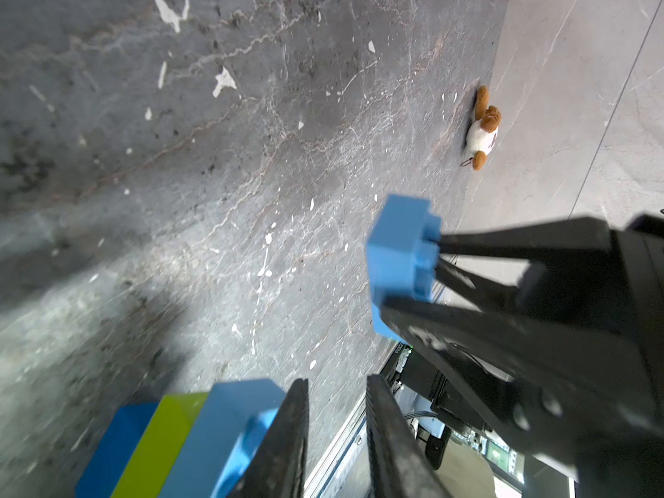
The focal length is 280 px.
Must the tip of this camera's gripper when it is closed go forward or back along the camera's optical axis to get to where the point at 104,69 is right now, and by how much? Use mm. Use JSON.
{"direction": "back", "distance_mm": 18}

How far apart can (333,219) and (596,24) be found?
0.53 metres

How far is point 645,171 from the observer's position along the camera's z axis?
1.392 feet

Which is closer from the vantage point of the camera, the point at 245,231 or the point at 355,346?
the point at 245,231

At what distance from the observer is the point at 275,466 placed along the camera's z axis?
0.07m

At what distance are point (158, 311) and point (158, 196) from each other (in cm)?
4.4

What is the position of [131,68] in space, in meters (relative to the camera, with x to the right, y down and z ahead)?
(-0.060, -0.051, 0.083)

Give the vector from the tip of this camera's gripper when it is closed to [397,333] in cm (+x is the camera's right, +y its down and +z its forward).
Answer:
(2.7, -1.2, 2.7)

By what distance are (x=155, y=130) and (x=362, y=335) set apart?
0.895 ft

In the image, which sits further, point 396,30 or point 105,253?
point 396,30

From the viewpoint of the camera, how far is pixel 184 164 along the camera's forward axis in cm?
10.5

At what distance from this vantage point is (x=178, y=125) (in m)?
0.10

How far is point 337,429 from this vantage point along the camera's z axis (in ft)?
1.11

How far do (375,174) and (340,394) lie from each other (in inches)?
8.86

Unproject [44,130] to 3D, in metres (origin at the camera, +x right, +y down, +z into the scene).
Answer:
(-0.076, -0.029, 0.074)

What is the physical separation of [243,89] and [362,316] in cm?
23.3

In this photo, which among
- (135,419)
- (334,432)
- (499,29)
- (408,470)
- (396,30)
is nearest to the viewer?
(408,470)

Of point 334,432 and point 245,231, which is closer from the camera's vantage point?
point 245,231

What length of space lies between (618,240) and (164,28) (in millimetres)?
170

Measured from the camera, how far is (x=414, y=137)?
0.27 meters

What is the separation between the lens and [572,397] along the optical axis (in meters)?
0.08

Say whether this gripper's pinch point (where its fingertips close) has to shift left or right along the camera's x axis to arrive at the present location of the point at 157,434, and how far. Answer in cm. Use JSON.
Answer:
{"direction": "left", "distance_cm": 6.3}

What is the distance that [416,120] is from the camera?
258 mm

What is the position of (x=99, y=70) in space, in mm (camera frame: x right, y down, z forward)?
(-66, -47, 78)

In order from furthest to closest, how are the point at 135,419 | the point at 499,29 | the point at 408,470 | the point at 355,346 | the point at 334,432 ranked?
the point at 499,29 > the point at 334,432 > the point at 355,346 > the point at 135,419 > the point at 408,470

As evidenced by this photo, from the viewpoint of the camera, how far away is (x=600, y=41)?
1.297 ft

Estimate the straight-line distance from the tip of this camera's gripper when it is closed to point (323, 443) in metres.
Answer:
0.27
